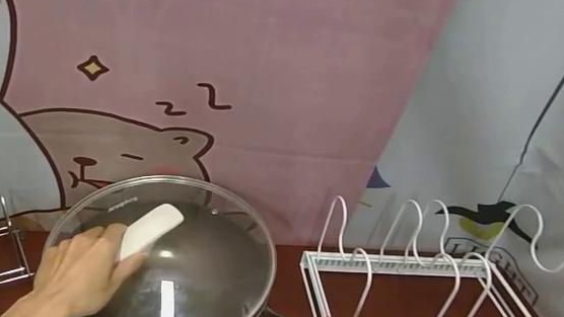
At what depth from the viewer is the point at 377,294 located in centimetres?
89.4

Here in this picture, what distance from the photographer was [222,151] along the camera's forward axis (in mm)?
721

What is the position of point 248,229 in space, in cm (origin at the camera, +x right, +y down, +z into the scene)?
(-5.6, 12.9, 78.7)

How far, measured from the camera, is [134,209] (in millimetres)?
736

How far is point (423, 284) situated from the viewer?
887 millimetres

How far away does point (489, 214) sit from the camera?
0.869 m

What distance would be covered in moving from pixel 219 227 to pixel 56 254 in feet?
1.012

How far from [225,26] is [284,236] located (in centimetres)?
43.5

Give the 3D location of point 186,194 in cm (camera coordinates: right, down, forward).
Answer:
(-15.2, 6.3, 74.5)

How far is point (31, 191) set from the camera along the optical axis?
0.727m

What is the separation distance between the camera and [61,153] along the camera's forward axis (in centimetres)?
68.0

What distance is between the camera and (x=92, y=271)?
1.575ft

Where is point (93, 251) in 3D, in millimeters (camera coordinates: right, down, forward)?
(-206, 113, 495)

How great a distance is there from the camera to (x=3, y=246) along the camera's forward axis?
69.8 centimetres
